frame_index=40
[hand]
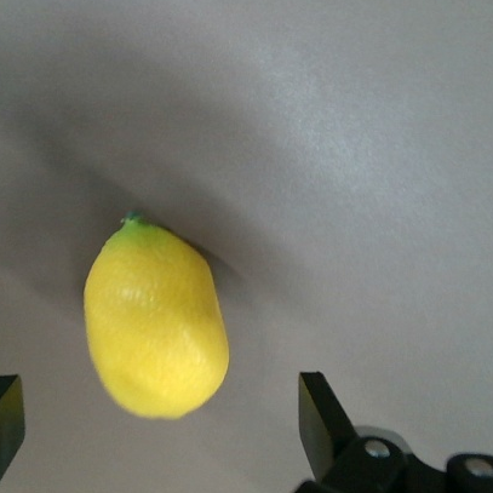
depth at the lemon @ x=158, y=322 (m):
0.19
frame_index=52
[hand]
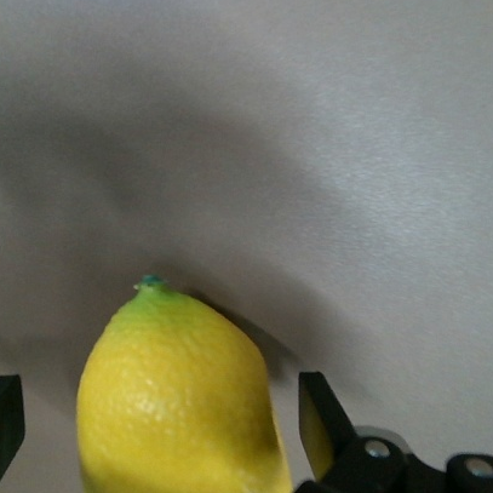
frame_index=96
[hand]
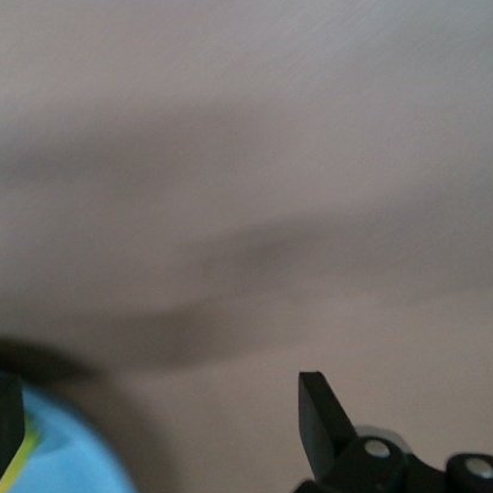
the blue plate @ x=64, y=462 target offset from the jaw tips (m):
0.06 to the left; 0.09 down; 0.08 forward
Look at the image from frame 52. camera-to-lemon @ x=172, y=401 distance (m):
0.12
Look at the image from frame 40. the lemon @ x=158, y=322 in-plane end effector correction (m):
0.00 to the left; 0.01 up
